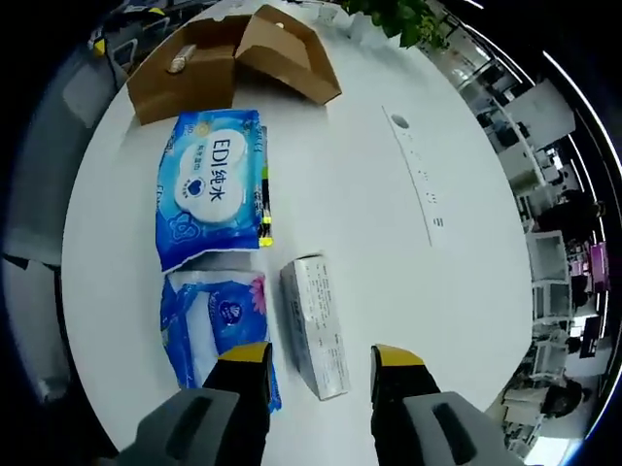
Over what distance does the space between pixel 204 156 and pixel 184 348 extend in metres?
0.18

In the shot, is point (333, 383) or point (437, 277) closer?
point (333, 383)

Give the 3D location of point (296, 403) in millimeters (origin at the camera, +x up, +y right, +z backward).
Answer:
(-168, -26, -178)

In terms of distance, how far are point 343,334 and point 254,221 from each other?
14.8cm

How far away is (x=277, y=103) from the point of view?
248 millimetres

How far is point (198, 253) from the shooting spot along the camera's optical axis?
0.481 ft

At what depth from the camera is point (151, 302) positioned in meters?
0.15

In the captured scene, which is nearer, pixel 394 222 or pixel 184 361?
pixel 184 361

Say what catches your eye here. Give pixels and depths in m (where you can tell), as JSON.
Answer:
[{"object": "white carton", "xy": [315, 326], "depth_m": 0.143}, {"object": "cable strip", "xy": [416, 180]}]

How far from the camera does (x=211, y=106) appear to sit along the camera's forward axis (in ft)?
0.68

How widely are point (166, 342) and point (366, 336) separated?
0.20m

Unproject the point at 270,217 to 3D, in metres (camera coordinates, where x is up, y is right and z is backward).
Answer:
(0.033, -0.053, -0.212)

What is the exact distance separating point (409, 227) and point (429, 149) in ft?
0.67

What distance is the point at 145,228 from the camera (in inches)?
6.49

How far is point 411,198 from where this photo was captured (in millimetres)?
283

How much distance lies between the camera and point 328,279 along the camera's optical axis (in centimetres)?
15.4

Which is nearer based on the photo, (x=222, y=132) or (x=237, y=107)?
(x=222, y=132)

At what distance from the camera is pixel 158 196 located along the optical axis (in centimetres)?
15.0
